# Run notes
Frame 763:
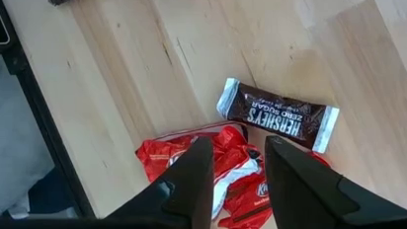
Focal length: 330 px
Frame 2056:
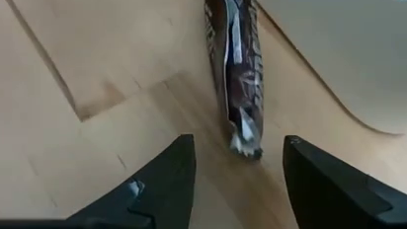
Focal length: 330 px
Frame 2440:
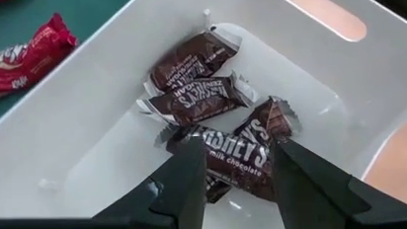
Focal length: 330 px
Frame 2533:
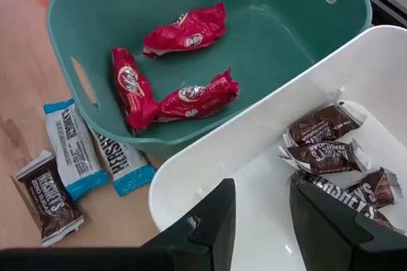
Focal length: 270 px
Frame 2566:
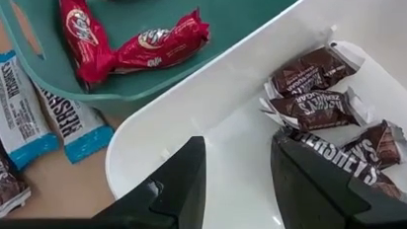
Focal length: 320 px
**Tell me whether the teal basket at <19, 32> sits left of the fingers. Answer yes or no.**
yes

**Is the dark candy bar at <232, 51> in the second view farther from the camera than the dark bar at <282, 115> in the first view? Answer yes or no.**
no

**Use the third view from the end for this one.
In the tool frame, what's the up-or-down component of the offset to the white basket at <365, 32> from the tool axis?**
up: 2.9 centimetres

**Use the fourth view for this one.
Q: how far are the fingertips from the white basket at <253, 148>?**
10.1 centimetres

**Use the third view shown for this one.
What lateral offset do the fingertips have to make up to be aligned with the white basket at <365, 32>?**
right: 7.0 centimetres

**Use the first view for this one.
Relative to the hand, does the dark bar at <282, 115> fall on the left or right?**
right

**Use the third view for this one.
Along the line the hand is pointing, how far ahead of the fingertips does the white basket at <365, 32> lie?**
8.0 centimetres

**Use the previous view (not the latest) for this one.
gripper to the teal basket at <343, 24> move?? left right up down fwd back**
right: 6.6 centimetres, up: 7.2 centimetres and forward: 13.2 centimetres

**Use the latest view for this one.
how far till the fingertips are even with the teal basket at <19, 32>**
7.5 centimetres

